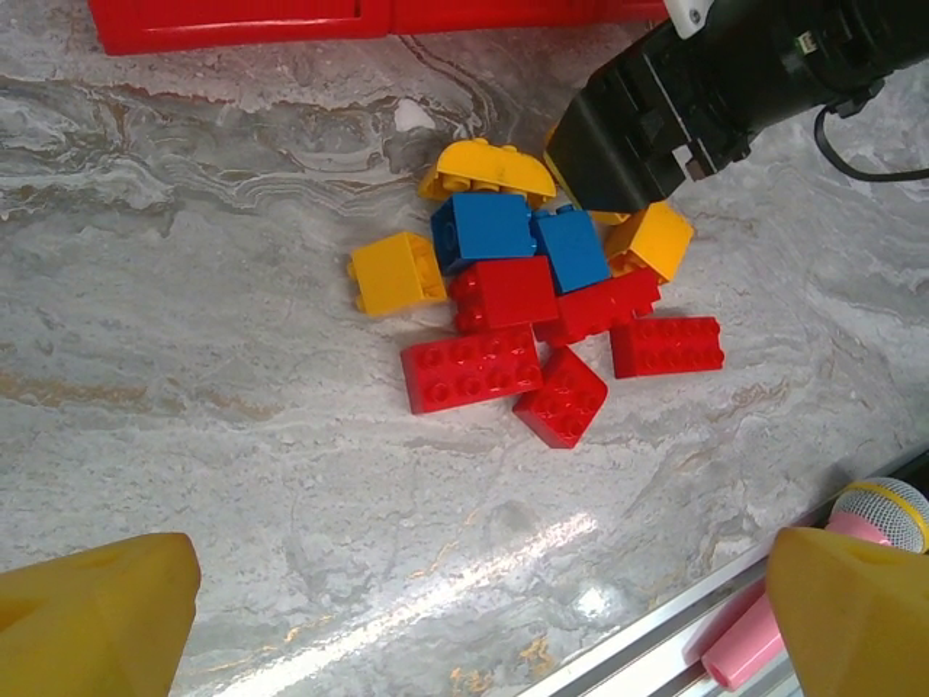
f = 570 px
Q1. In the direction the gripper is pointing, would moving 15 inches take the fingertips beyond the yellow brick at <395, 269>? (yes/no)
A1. Yes

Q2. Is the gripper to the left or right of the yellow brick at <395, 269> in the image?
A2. Right

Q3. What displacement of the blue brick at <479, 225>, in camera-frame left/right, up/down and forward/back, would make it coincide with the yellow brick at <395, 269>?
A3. Left 1.5 inches; down 0.9 inches; back 0.5 inches

